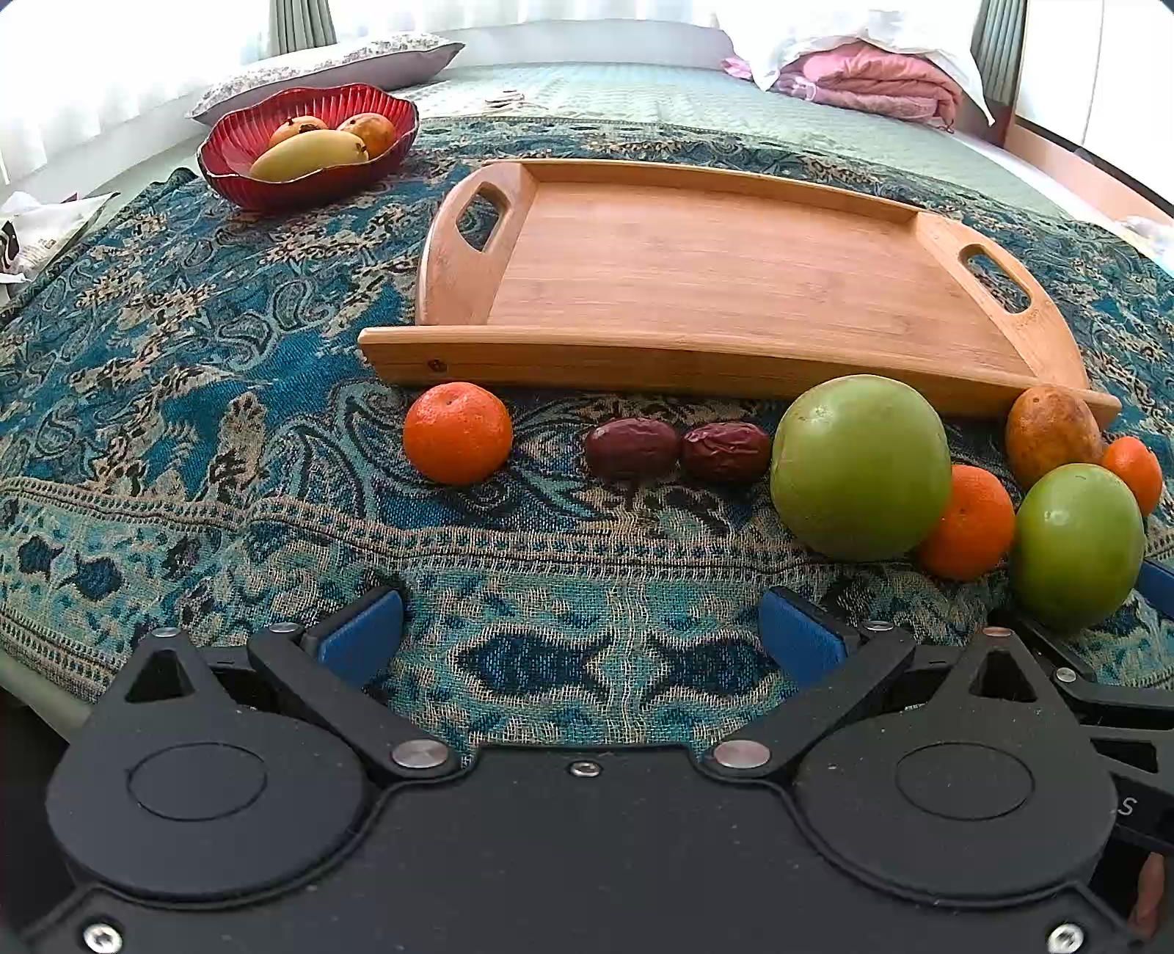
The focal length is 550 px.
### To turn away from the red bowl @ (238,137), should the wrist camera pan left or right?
Right.

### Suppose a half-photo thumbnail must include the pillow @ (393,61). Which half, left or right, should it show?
Left.

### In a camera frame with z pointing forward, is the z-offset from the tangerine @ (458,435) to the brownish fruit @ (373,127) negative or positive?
Positive.

